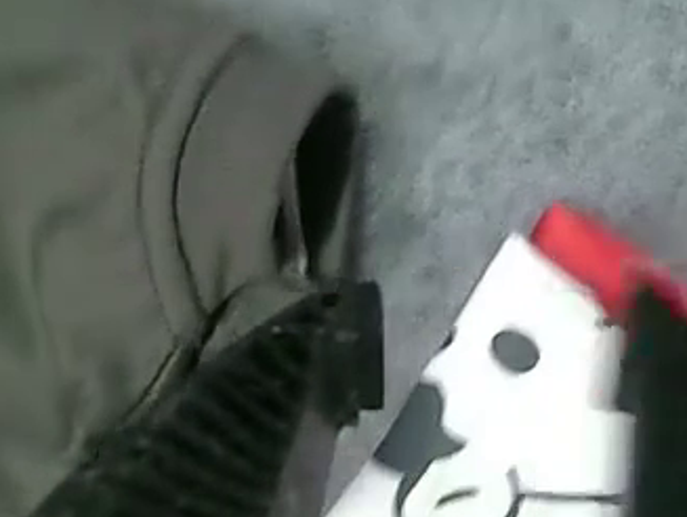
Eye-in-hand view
distance the surface at (x=471, y=412) and the surface at (x=232, y=45)
Report lengths in millimeters. Just the number. 95
How far is the surface at (x=471, y=412) from where the picture was taken, in millimeters? Just the number. 211
Along the viewing direction, how far away is the surface at (x=36, y=431), in millimeters? Just the number. 218
How far is it from the surface at (x=456, y=423) over to the surface at (x=36, y=431), in millimeters? Just the number. 91
The surface at (x=456, y=423) is how far from the camera, in millimeters? Just the number. 211
Is distance camera to the surface at (x=106, y=421) smaller than 500 millimetres? (yes/no) Yes.
Checking: how far is the surface at (x=232, y=45) from my camera right now, in millimeters? Just the number. 206
